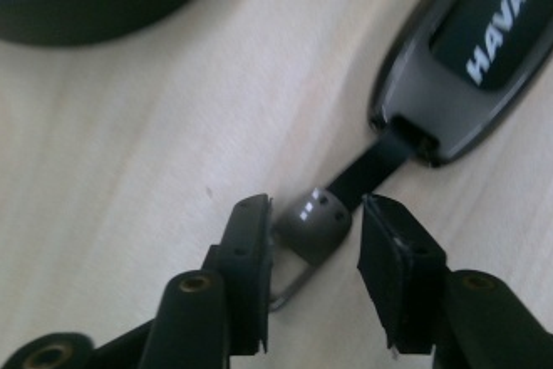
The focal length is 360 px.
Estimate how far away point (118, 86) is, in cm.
12.0
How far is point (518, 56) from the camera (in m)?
0.10
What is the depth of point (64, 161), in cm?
12.1
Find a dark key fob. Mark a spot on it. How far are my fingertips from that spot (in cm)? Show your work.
Where the fingertips would meet: pixel (314, 222), depth: about 11.2 cm
Dark key fob: pixel (473, 46), depth: about 10.5 cm
Forward = object depth - fingertip depth = 10.5 - 11.2 = -0.7 cm
Right of the fingertips: about 4.6 cm
Down from the fingertips: about -5.2 cm
Straight-line distance = sqrt(forward^2 + right^2 + down^2) = sqrt((-0.7)^2 + 4.6^2 + (-5.2)^2) = 7.0 cm
